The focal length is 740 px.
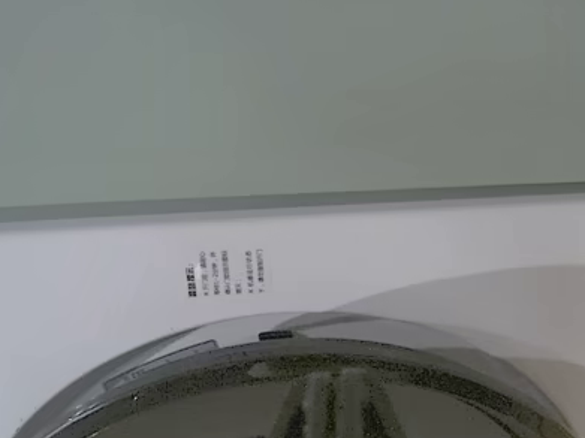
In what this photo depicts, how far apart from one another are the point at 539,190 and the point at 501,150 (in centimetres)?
4.3

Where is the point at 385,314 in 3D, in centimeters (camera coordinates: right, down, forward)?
(5.6, 5.9, 44.3)

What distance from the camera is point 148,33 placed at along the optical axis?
1.211 feet

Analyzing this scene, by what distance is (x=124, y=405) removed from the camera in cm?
41.4

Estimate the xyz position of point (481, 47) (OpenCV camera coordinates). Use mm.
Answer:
(96, -87, 381)

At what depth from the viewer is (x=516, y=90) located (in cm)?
39.1

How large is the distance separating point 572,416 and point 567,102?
0.225m

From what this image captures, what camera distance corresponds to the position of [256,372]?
411 millimetres

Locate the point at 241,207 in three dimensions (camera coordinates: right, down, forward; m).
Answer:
(-0.029, -0.006, 0.419)

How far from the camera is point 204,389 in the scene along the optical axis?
0.415m

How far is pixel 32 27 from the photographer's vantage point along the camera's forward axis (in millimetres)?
365

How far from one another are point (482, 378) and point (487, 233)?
0.086m

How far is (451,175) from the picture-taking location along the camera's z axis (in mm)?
408

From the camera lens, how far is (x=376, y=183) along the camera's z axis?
1.331 feet

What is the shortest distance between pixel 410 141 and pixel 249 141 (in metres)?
0.086

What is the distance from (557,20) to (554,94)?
3.9 cm

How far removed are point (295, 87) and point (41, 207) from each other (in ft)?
0.500

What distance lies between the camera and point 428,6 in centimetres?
37.2
